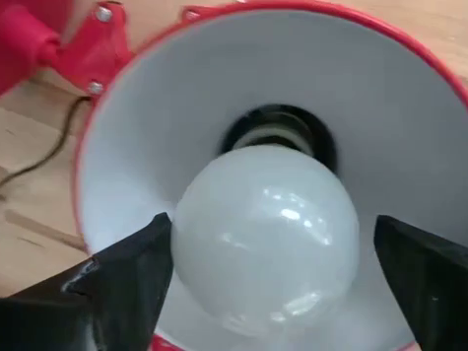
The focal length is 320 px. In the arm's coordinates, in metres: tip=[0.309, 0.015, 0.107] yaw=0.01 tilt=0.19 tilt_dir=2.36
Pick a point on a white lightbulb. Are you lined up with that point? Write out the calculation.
White lightbulb: pixel (265, 242)
Spot straight below the gripper: (276, 229)
Gap right in the image: about -0.002 m
Gap up in the image: about 0.006 m (measured in the arm's xy plane; from this camera angle, the point appears below the landing spot)
Image right, in the arm's axes = (cos(yaw), sin(yaw)) = (cos(0.01), sin(0.01)) = (1.000, 0.010)
Image up, in the arm's axes = (-sin(yaw), cos(yaw)) = (-0.010, 1.000)
Move = gap right * image right + gap up * image up = -0.002 * (1.000, 0.010) + 0.006 * (-0.010, 1.000) = (-0.002, 0.006) m
Goal = tip + move = (0.309, 0.015) + (-0.002, 0.006) = (0.307, 0.021) m
Distance to move = sqrt((-0.002)^2 + 0.006^2) = 0.006 m
Lined up (within 0.02 m)? 0.006 < 0.02, so yes
